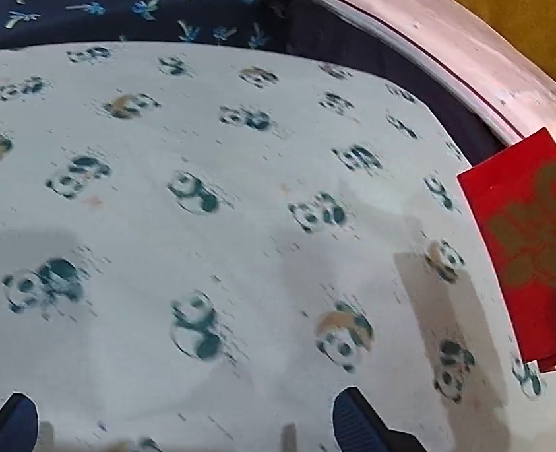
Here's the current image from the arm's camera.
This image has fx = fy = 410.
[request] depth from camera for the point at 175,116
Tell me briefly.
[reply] From the lens, the point at 175,116 is about 0.259 m away.
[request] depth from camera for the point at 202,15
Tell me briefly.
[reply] From the lens, the point at 202,15 is about 0.567 m away.
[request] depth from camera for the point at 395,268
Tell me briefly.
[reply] From the lens, the point at 395,268 is about 0.226 m away.
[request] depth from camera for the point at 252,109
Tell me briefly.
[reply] From the lens, the point at 252,109 is about 0.286 m away.
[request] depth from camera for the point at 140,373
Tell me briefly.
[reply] From the lens, the point at 140,373 is about 0.145 m away.
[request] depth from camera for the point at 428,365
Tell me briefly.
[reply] From the lens, the point at 428,365 is about 0.190 m away.
